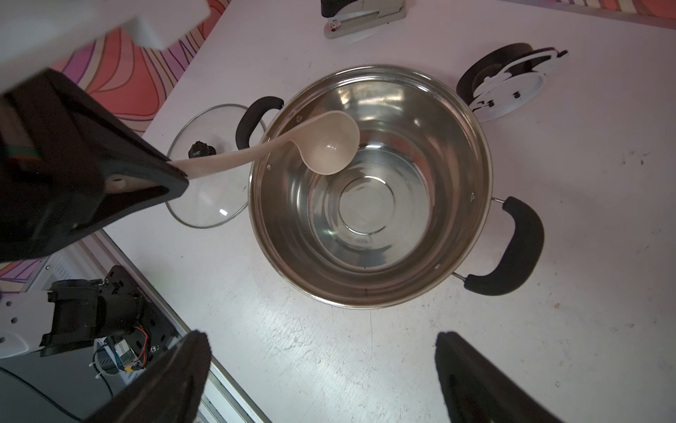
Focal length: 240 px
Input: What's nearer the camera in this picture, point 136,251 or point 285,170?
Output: point 285,170
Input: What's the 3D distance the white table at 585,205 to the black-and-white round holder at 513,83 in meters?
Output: 0.167 metres
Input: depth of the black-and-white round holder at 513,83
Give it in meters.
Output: 0.279 metres
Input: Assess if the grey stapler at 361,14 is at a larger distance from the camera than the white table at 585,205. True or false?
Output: true
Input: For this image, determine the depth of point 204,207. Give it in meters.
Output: 0.455 metres
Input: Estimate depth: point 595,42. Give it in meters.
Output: 0.334 metres
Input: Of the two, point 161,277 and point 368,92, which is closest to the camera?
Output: point 368,92
